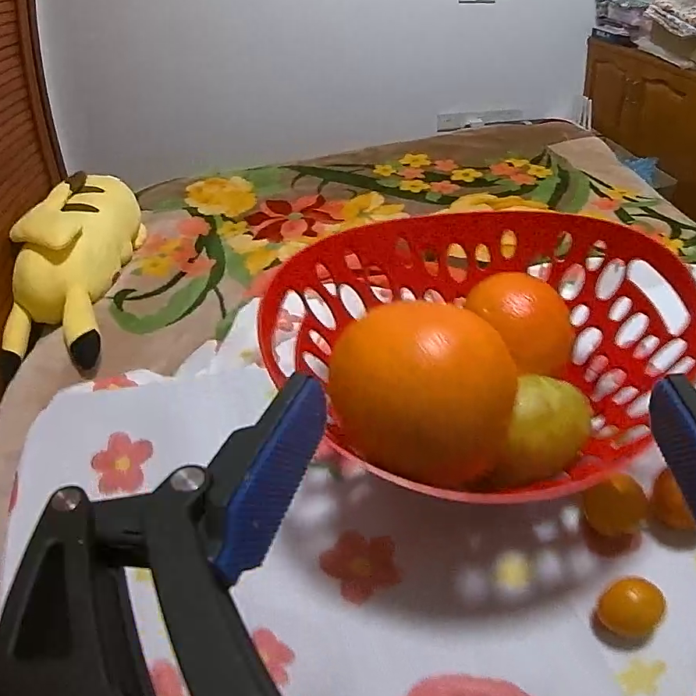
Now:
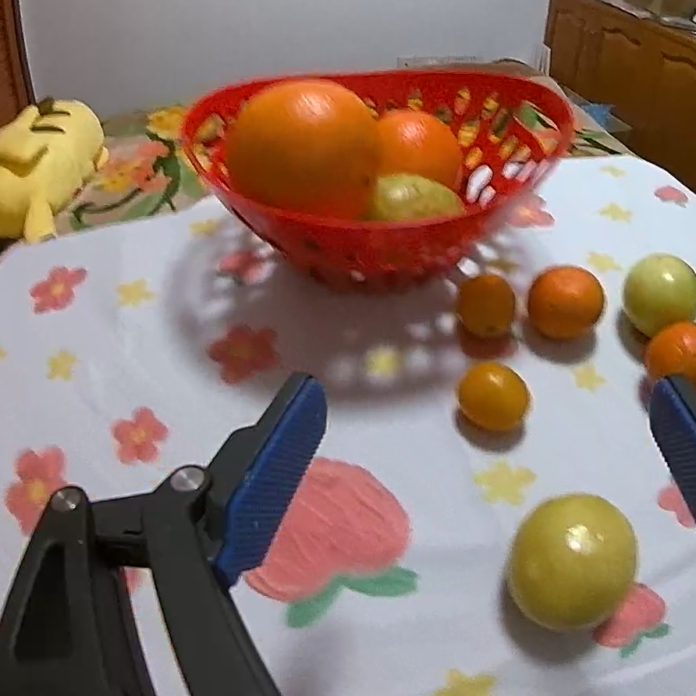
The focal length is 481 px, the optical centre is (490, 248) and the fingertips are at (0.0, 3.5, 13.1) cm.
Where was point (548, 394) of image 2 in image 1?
[674, 585]
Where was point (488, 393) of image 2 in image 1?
[627, 607]
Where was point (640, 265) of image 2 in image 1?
out of view
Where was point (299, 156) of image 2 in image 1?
[440, 426]
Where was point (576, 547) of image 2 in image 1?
out of view
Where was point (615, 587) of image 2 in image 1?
out of view
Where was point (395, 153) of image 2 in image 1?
[507, 341]
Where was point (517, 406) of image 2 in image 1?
[654, 615]
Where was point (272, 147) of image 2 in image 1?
[403, 416]
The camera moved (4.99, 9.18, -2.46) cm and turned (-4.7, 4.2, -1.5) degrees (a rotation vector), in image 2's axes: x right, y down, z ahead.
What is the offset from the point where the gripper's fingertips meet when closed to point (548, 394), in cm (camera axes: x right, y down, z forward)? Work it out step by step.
In image 1: (674, 585)
Lens distortion: too large to triangulate
Depth ≈ 24.8 cm
Right of the camera ≈ 3.1 cm
Down from the camera ≈ 7.8 cm
Offset = (right, down, depth) - fingertips = (3.1, 7.8, 24.8) - (0.0, 3.5, 13.1) = (3.1, 4.3, 11.7) cm
Between the fingers? no
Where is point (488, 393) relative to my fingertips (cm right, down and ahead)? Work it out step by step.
In image 1: (627, 607)
Lens distortion: too large to triangulate
Depth ≈ 21.4 cm
Right of the camera = (x - centre x) * depth / focal length = (488 - 490) * 21.4 / 481 = -0.1 cm
Down from the camera = (y - centre y) * depth / focal length = (393 - 248) * 21.4 / 481 = 6.5 cm
Offset = (right, down, depth) - fingertips = (-0.1, 6.5, 21.4) - (0.0, 3.5, 13.1) = (-0.1, 3.0, 8.3) cm
Between the fingers? no
